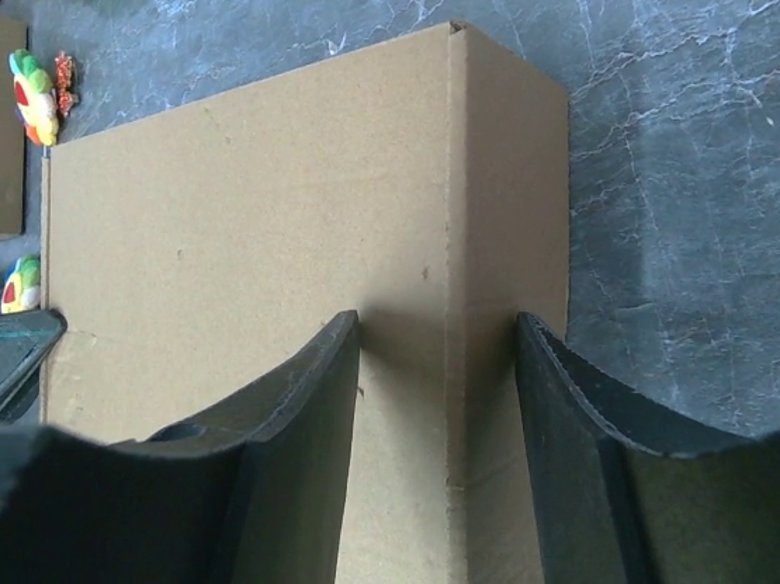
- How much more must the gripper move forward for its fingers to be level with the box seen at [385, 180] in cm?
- Along where the gripper points, the separation between its tips and the box seen at [385, 180] is 2.5 centimeters.
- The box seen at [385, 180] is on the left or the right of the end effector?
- In the photo, the box seen at [385, 180] is found to the left of the gripper.
